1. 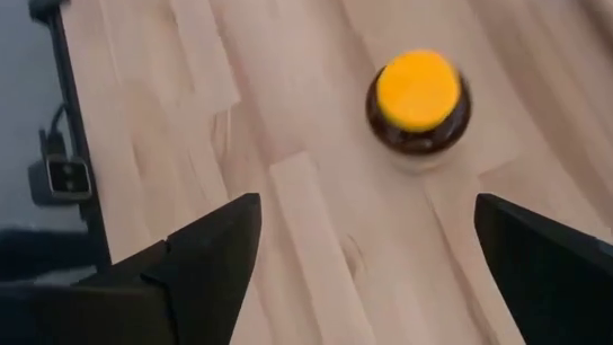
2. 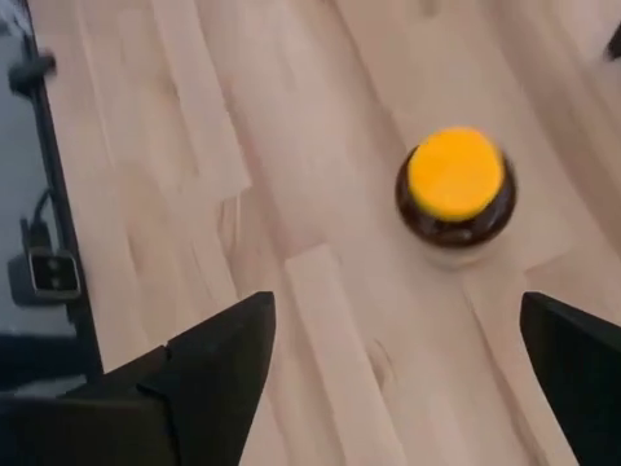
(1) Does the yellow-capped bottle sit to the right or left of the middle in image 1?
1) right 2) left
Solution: 1
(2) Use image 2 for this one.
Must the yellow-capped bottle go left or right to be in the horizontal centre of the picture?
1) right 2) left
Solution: 2
